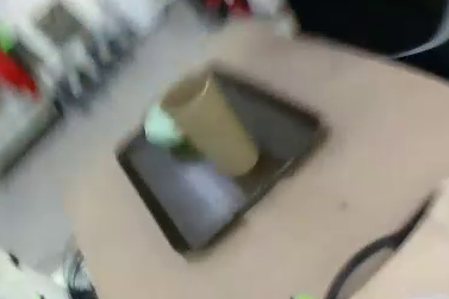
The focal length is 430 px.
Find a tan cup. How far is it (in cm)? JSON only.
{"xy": [197, 105], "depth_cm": 54.5}
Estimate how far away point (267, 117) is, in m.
0.688
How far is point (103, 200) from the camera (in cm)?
86.0
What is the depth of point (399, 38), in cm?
59.0
